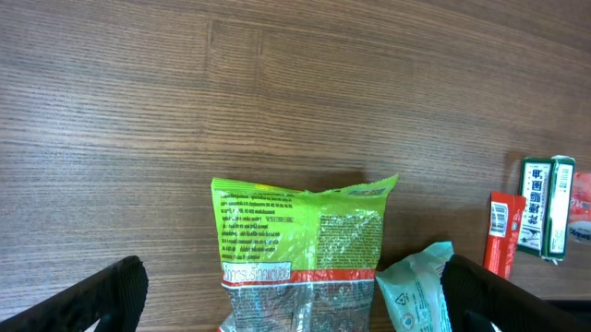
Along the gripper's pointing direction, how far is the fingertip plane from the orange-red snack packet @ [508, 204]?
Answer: 7 inches.
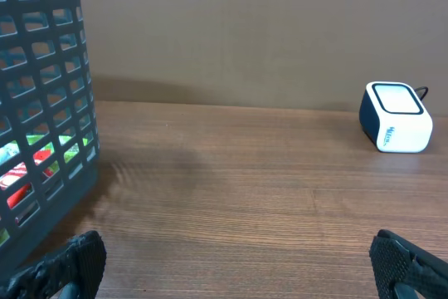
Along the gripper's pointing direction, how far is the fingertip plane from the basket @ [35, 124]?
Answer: 6 inches.
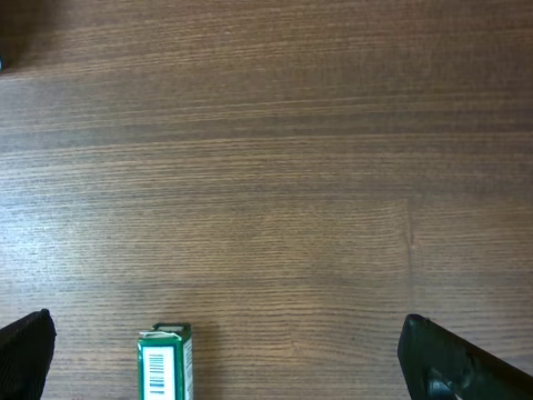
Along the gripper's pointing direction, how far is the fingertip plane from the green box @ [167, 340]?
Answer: 3 inches.
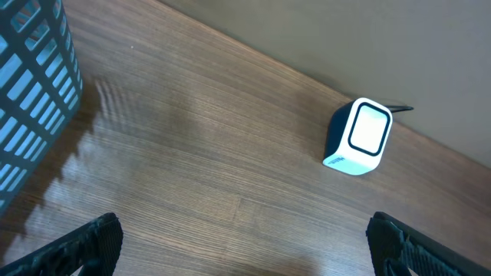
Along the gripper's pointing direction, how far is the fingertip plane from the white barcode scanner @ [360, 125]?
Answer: 13 inches.
